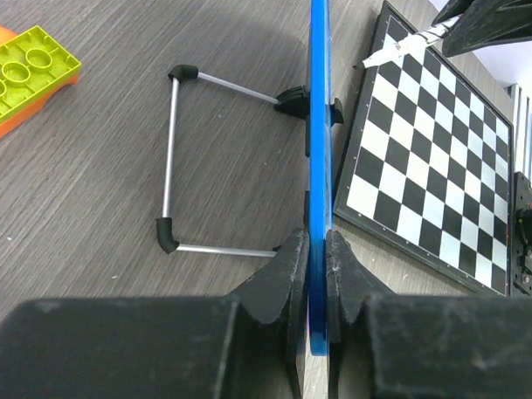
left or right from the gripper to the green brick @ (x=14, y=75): left
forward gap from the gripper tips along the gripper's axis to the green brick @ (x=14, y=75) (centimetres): 11
